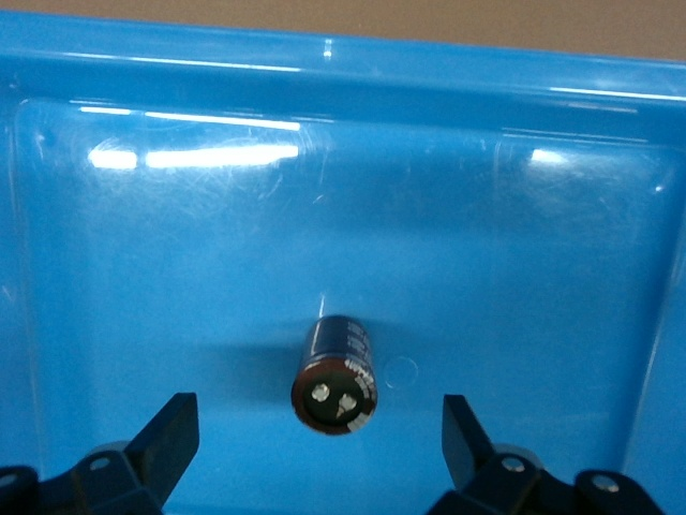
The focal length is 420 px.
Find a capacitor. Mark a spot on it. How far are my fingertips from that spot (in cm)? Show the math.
Where the fingertips would meet: pixel (320, 419), depth: about 16.4 cm
Capacitor: pixel (334, 385), depth: about 14.3 cm
Ahead = object depth - fingertip depth = 14.3 - 16.4 = -2.1 cm
Right of the fingertips: about 0.6 cm
Down from the fingertips: about -2.0 cm
Distance = sqrt(ahead^2 + right^2 + down^2) = sqrt((-2.1)^2 + 0.6^2 + (-2.0)^2) = 3.0 cm
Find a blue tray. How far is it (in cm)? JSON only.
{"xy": [212, 188], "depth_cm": 17.5}
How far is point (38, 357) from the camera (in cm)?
19.1
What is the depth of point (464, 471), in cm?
12.1
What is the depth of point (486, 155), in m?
0.17
